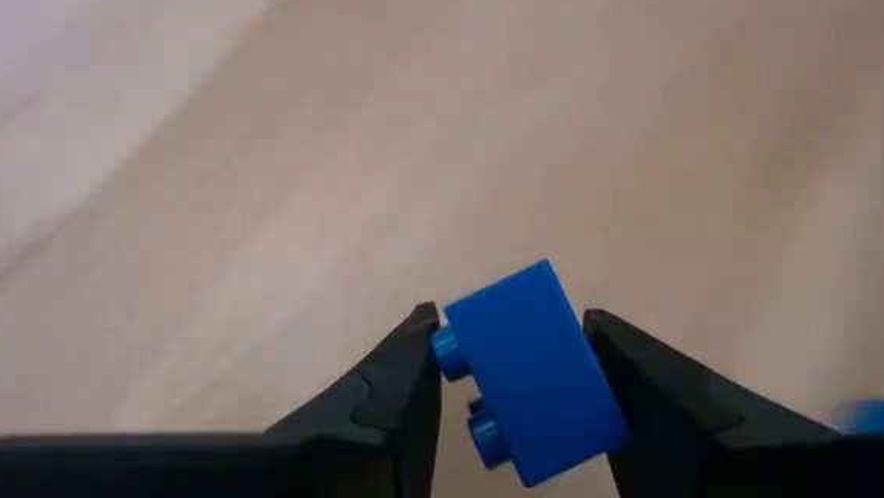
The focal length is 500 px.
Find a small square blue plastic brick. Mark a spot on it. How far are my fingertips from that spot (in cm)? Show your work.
Where the fingertips would meet: pixel (511, 337), depth ≈ 11.0 cm
Small square blue plastic brick: pixel (547, 422), depth ≈ 7.9 cm
Forward = object depth − fingertip depth = 7.9 − 11.0 = -3.1 cm
Right of the fingertips ≈ 0.3 cm
Down from the fingertips ≈ 0.8 cm
Straight-line distance = √(forward² + right² + down²) = √((-3.1)² + 0.3² + 0.8²) = 3.2 cm
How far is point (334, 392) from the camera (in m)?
0.07
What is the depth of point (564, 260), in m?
0.16
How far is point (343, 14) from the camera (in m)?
0.17
